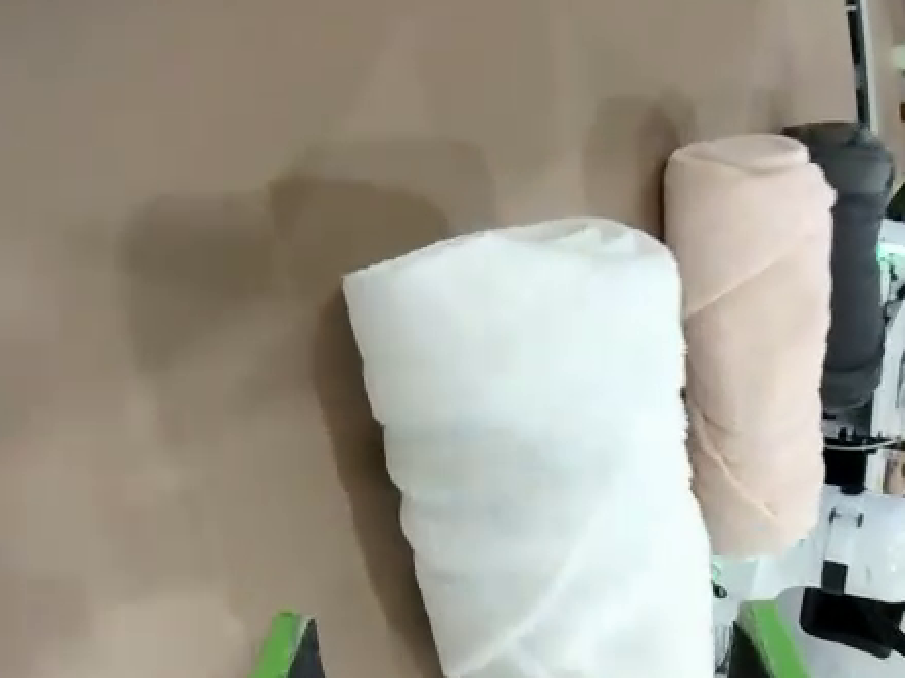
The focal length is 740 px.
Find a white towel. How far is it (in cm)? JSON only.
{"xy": [524, 348], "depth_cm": 15.3}
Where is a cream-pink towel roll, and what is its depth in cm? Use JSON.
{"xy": [746, 219], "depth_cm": 29.1}
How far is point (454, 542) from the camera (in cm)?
17.7
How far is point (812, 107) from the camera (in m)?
0.531
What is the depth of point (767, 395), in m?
0.325
